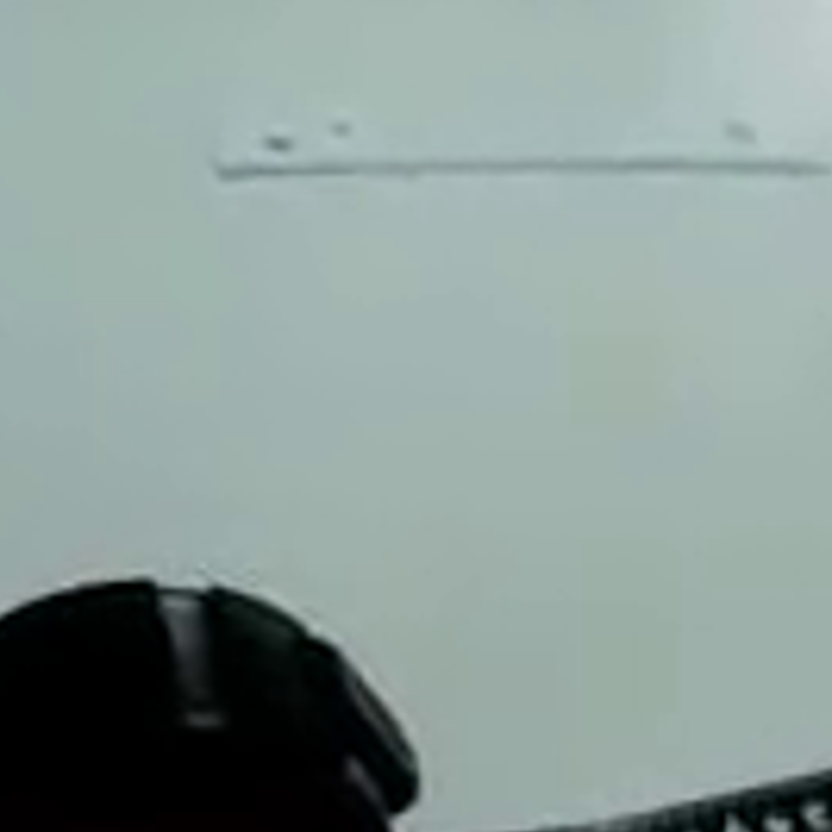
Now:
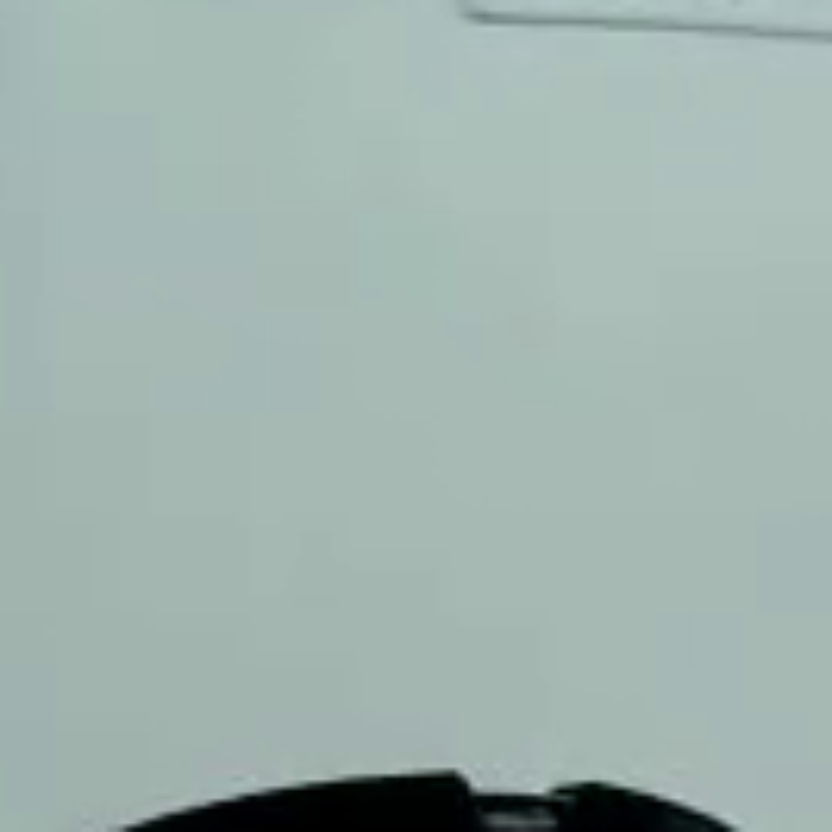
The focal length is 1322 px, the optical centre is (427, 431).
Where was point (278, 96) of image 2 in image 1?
[79, 244]
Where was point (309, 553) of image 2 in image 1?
[114, 556]
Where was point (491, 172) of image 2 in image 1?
[236, 294]
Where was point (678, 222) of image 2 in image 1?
[373, 322]
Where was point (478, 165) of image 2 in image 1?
[227, 290]
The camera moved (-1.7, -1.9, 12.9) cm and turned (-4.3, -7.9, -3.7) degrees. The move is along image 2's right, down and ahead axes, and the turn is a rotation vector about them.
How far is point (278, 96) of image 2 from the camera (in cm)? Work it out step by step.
Match in image 1: (79, 244)
Lens distortion: too large to triangulate
Depth by eye ≈ 38.5 cm
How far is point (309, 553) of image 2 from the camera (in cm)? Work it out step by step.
Match in image 1: (114, 556)
Lens distortion: small
Corrected for the turn = (114, 556) rotated by (4.3, 7.9, 3.7) degrees = (298, 441)
Parallax in y = 441 - 553 = -112 px
Pixels from centre = 441 - 431 = 10 px
Depth = (focal length * move down - pixels from centre * move ahead) / parallax = (1322 * (-1.9) - 10 * 12.9) / (-112) = (-2511.8 - 129) / (-112) = -2640.8 / (-112) = 23.6 cm
